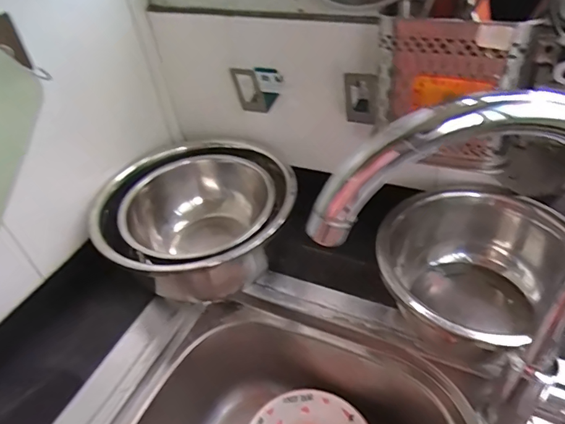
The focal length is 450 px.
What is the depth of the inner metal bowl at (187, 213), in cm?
64.7
